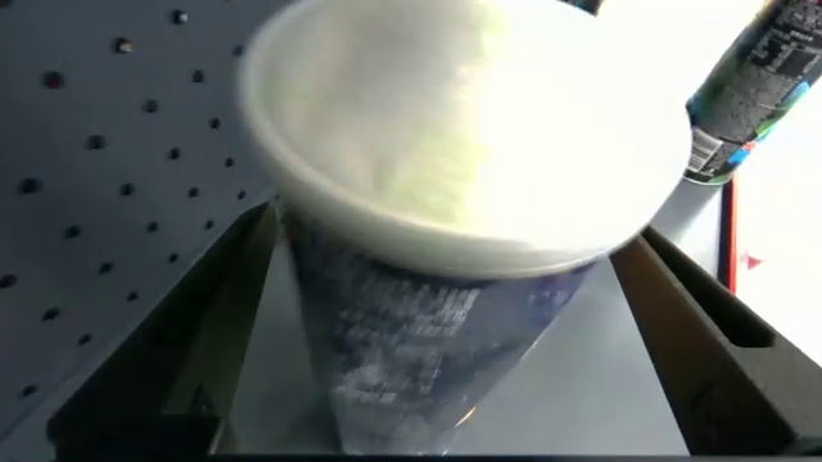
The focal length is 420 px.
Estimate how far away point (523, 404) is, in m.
0.235
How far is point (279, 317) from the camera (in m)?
0.260
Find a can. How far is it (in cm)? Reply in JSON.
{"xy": [763, 76], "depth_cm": 28.9}
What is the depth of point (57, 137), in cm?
15.5
